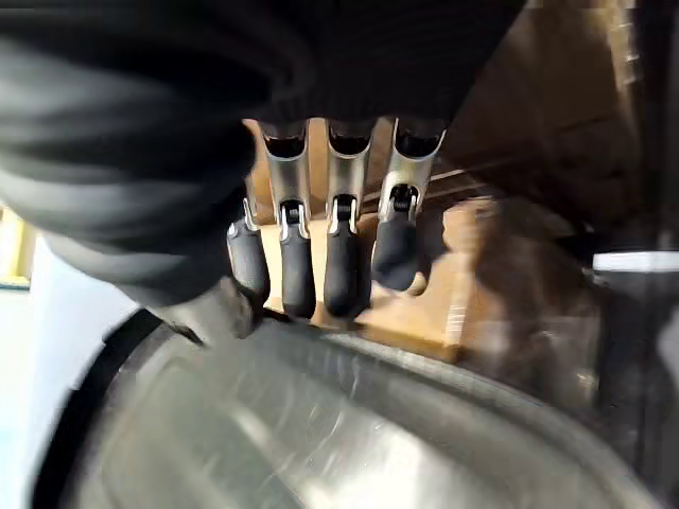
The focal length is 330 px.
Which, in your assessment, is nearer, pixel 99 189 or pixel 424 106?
pixel 99 189

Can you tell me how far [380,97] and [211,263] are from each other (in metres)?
0.055

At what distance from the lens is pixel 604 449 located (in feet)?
0.304

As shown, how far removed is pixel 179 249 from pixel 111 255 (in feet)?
0.040

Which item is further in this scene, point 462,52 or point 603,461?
point 603,461

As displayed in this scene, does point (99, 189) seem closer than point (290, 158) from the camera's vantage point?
Yes

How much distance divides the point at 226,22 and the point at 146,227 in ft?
0.116

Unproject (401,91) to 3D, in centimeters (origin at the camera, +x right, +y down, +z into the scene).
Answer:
(1.7, -3.9, 7.3)

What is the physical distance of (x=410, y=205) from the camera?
122 millimetres

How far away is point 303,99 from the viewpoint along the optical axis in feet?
0.227

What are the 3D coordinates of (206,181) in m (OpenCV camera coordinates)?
(-0.021, -0.016, 0.061)

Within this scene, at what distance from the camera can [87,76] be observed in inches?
1.64

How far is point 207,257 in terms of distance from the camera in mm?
80

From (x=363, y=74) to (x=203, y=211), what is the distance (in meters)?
0.042

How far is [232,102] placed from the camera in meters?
0.054

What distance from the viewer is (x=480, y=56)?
0.066 metres

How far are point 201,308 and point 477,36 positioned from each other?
0.304ft

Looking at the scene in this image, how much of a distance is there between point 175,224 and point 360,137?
0.076 m

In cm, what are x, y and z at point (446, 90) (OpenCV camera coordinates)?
(2.7, -4.0, 7.5)

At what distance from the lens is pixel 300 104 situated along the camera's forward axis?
0.232 feet

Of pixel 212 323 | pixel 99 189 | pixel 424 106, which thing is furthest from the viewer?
pixel 212 323

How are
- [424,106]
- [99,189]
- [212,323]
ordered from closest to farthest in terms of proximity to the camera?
[99,189]
[424,106]
[212,323]

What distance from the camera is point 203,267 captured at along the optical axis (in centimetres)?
8.3
